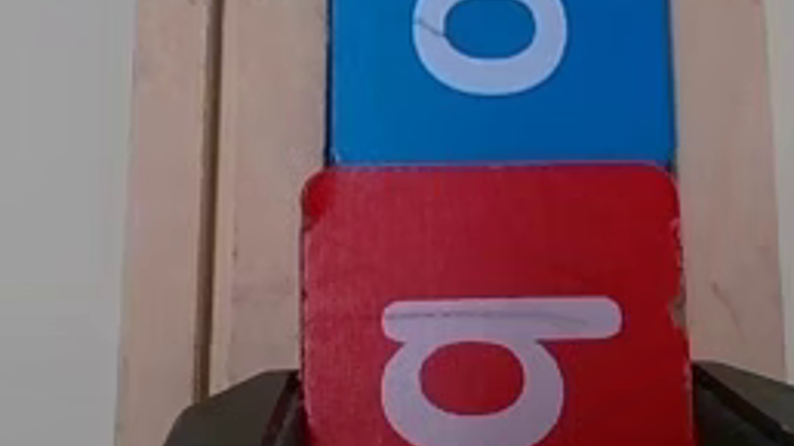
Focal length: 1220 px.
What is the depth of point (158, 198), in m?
0.110
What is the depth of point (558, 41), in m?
0.105
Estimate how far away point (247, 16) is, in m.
0.112
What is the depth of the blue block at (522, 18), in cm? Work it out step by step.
True size ≈ 2.9 cm
Opposite edges: (330, 18), (666, 18)
Apparent size = 666 − 330 = 336 px
Depth = focal length × true size / apparent size = 1220 × 2.9 / 336 = 10.5 cm
